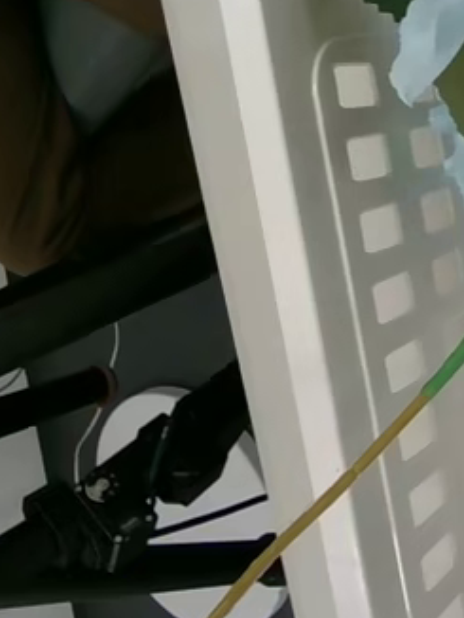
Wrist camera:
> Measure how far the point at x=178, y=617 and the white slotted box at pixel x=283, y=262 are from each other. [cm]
roughly 170.6 centimeters
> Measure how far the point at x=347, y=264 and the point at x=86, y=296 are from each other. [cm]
roughly 30.4 centimeters
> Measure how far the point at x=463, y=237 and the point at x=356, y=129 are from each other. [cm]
roughly 7.7 centimeters
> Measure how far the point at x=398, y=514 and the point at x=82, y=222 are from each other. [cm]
roughly 57.5 centimeters
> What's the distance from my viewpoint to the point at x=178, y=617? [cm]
roughly 177.9 centimeters
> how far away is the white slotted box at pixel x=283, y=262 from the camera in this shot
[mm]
roughly 237 millimeters
